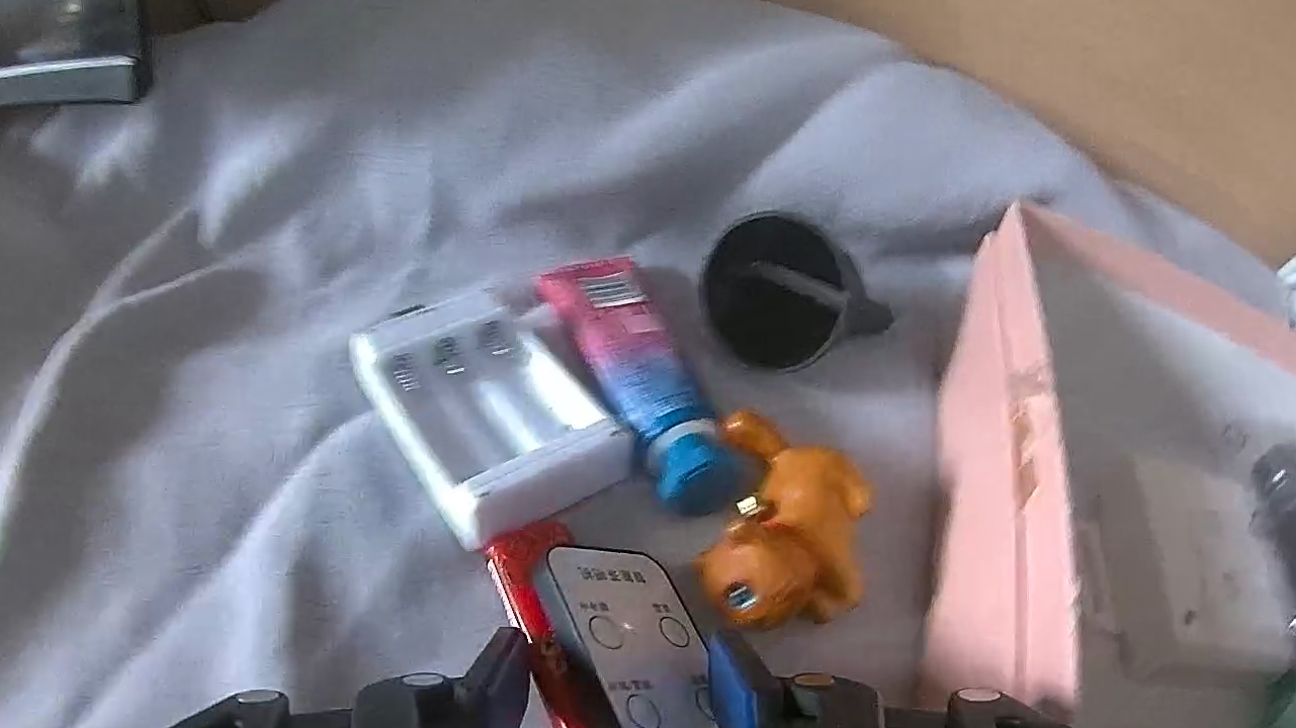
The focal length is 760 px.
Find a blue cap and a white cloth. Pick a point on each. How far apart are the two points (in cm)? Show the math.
Blue cap: at (702, 476), depth ≈ 18.7 cm
White cloth: at (100, 485), depth ≈ 18.6 cm
Gap across the image ≈ 17.4 cm
Depth gap = 18.7 − 18.6 = 0.1 cm
Total distance = √(gap across the image² + depth gap²) = √(17.4² + 0.1²) = 17.4 cm
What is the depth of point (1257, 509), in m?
0.19
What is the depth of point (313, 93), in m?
0.24
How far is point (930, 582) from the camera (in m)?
0.20
